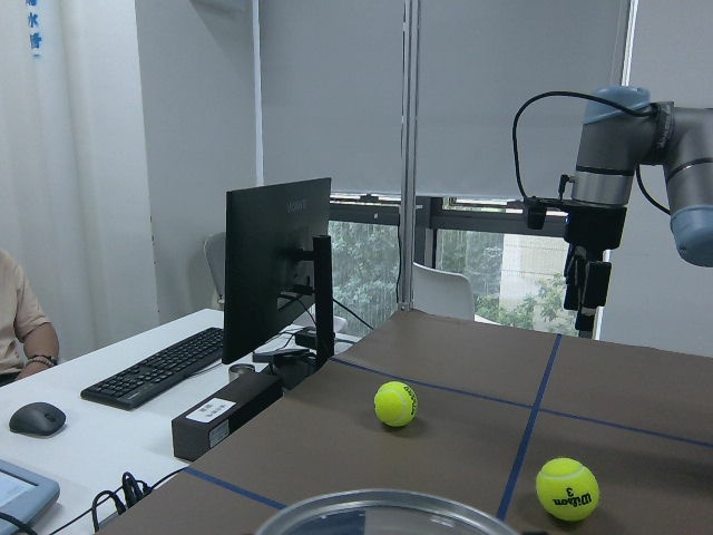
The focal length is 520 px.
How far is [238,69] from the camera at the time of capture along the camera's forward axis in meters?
2.497

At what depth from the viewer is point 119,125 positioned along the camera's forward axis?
2.076 m

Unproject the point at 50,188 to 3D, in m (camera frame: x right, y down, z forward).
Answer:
(-1.267, -0.335, 2.137)

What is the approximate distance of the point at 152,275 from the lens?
2.177 meters

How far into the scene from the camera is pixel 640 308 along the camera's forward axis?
213.2 centimetres

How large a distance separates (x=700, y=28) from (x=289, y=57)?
1730 mm

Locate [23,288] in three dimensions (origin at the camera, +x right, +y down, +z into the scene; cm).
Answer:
(-104.1, 5.7, 161.4)

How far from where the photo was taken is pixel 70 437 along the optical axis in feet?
3.063

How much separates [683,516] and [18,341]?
5.714 feet

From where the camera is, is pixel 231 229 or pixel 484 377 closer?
pixel 231 229

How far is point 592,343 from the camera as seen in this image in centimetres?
113.9

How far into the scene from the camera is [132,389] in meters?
1.084

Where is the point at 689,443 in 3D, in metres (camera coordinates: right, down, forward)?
(0.492, 0.257, 0.762)

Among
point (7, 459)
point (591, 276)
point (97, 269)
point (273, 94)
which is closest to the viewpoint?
point (591, 276)

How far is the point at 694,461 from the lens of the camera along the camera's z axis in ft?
2.348

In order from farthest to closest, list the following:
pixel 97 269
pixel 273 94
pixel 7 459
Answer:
pixel 273 94 → pixel 97 269 → pixel 7 459

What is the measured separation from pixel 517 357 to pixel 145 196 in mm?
1651

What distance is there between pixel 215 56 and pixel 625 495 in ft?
7.651

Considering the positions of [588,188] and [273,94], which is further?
[273,94]

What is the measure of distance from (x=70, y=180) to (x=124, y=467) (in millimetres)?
1722

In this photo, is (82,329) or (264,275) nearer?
(264,275)

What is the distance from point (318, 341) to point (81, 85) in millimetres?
1667

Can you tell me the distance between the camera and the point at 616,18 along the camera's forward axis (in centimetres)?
201.3
